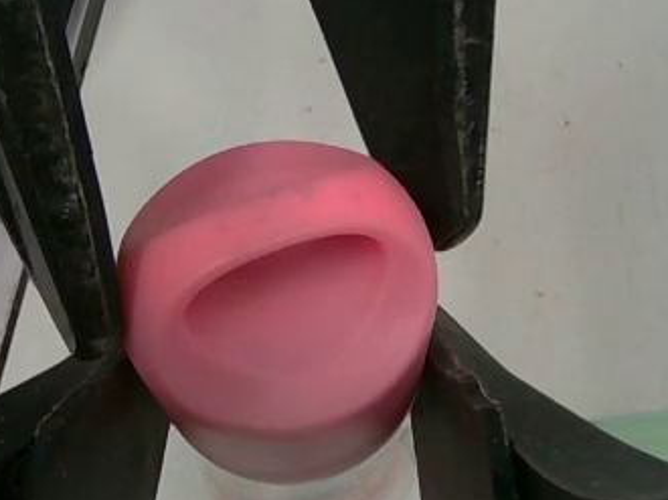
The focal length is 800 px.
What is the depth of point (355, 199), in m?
0.091
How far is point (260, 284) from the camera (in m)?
0.093
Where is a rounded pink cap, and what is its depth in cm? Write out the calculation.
Position in the image: (280, 260)
Opposite edges: (278, 142), (278, 480)
Size in pixels = 480 - 142 = 338 px
Real size ≈ 4.3 cm
Depth = focal length × real size / size in pixels = 800 × 4.3 / 338 = 10.2 cm
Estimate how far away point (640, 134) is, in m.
0.384
